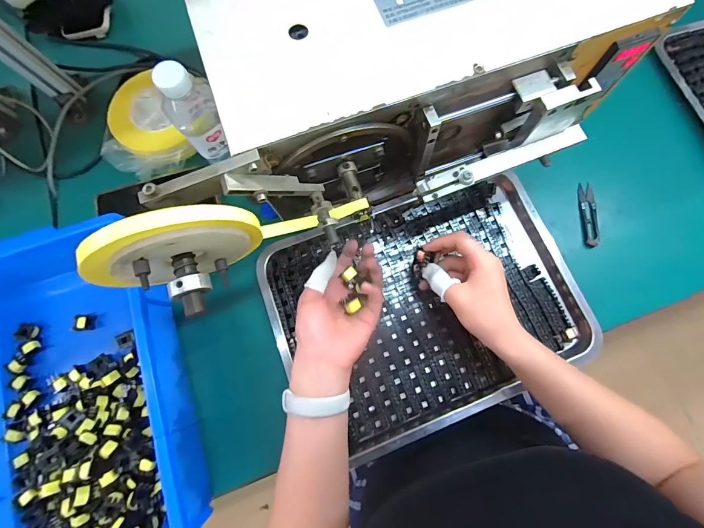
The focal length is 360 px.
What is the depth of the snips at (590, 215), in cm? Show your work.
Edge pixels: (584, 184), (592, 248)
Actual size ≈ 9.5 cm
Apparent size = √((592 − 584)² + (248 − 184)²) = 64 px
Distance = focal length × actual size / apparent size = 360 × 9.5 / 64 = 53.4 cm
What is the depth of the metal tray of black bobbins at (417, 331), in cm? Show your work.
Edge pixels: (284, 369), (558, 247)
Actual size ≈ 40.0 cm
Apparent size = √((558 − 284)² + (369 − 247)²) = 300 px
Distance = focal length × actual size / apparent size = 360 × 40.0 / 300 = 48.0 cm
